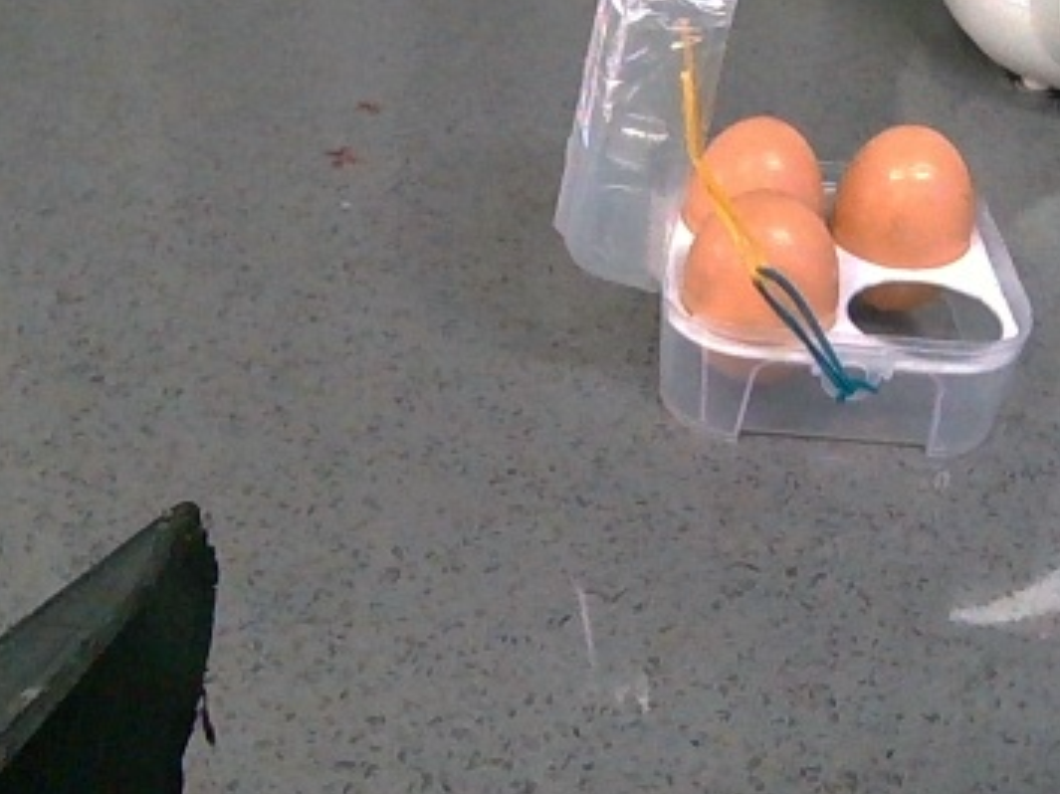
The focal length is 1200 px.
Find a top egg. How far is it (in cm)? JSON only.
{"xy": [903, 204], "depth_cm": 33.7}
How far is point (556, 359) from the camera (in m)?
0.35
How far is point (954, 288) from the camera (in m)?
0.34
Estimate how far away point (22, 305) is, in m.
0.36
